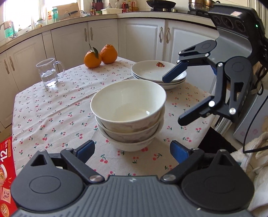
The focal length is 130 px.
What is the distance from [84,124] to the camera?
10.29 inches

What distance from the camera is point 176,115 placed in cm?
28.4

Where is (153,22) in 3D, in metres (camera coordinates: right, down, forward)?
(0.180, -0.782, 0.870)

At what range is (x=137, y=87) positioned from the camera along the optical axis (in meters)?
0.225

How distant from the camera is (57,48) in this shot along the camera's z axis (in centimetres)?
88.7

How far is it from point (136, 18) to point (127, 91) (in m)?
1.140

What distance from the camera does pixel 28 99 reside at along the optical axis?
33.7 centimetres

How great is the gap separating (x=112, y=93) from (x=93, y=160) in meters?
0.122

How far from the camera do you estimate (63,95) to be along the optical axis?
0.347 meters

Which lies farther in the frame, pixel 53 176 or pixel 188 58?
pixel 188 58

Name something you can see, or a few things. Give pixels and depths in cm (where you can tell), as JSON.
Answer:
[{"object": "glass mug", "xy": [49, 73]}, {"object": "cherry-print tablecloth", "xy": [55, 108], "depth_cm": 30.0}]

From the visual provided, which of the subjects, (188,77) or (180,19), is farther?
(188,77)

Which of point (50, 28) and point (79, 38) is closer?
point (50, 28)

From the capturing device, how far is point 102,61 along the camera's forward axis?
537 mm

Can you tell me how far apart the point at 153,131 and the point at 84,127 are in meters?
0.156

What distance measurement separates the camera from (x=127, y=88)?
228 mm

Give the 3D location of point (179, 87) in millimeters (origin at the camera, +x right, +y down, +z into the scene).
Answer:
(152, -83, 387)

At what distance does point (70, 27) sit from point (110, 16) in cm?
44.6
